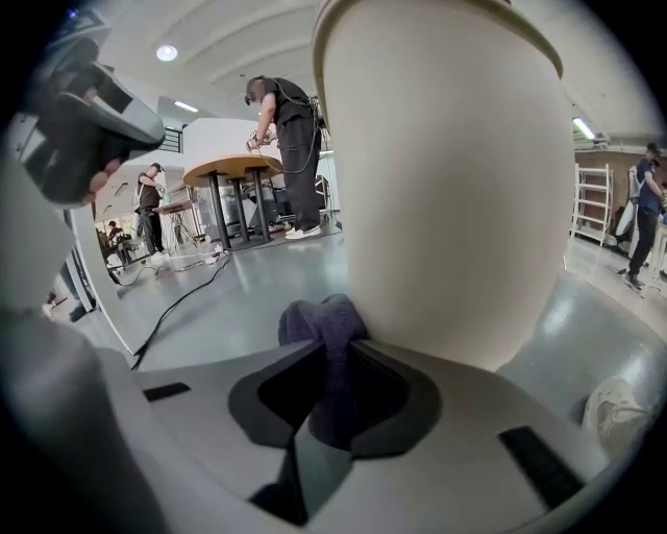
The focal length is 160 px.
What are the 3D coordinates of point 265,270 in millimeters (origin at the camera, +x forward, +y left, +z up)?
(724, 338, -42)

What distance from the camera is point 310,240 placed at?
1.300m

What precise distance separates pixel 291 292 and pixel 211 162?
3.802 feet

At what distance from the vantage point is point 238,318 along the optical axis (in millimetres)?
381

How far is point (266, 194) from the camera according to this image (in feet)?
6.291

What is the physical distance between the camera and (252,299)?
1.552 ft

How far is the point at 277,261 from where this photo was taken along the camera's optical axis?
83.9 cm

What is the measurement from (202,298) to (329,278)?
50.6cm

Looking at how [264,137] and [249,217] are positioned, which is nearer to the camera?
[264,137]

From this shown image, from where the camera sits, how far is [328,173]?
17.548 feet

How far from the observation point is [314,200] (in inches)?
48.30

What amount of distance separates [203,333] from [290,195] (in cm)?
113.3

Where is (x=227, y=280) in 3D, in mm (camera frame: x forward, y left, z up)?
(651, 502, -85)

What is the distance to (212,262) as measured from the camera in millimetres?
956

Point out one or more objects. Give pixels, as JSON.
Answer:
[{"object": "cloth", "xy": [323, 334]}]

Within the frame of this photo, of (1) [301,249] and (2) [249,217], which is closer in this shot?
(1) [301,249]

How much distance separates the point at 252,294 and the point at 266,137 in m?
1.308

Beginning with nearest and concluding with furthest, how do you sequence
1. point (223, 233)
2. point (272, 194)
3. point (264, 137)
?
point (264, 137), point (223, 233), point (272, 194)
